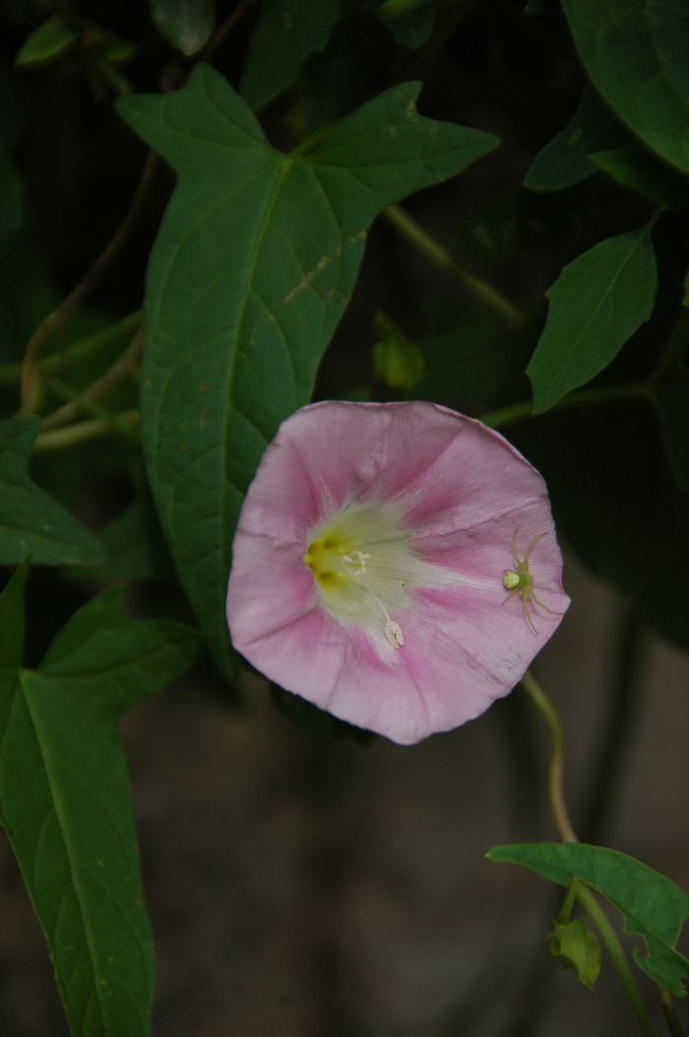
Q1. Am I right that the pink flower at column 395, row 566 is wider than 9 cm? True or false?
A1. False

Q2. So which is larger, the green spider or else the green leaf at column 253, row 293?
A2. The larger object between the green spider and the green leaf at column 253, row 293 turns out to be the green leaf.

